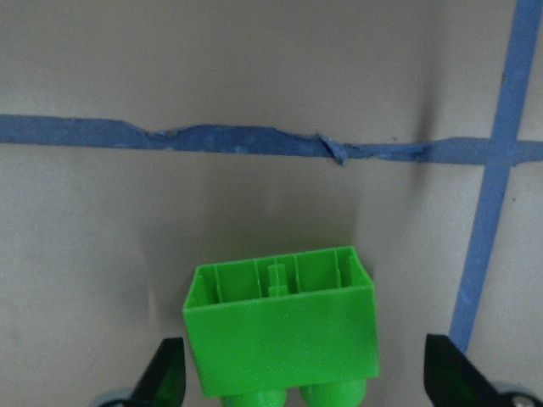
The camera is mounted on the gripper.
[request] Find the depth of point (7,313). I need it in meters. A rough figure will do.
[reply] ~0.16 meters
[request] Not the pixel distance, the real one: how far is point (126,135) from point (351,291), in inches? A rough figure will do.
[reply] ~4 inches
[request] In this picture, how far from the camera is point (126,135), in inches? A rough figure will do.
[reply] ~6 inches
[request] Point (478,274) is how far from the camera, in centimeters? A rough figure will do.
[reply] ~16 centimeters
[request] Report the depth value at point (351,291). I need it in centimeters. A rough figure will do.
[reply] ~13 centimeters
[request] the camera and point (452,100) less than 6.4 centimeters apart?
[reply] nope
